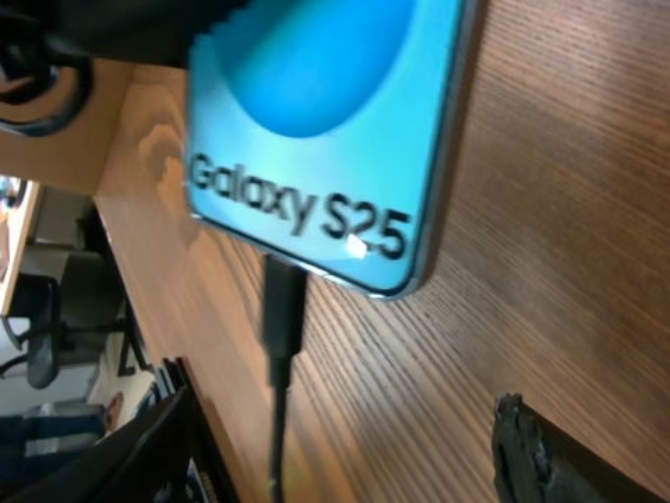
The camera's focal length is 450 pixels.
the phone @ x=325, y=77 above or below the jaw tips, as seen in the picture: Above
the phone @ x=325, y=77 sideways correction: Left 0.003 m
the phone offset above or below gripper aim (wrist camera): Up 0.065 m
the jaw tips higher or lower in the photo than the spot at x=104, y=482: Higher
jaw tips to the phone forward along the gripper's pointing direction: 0.015 m
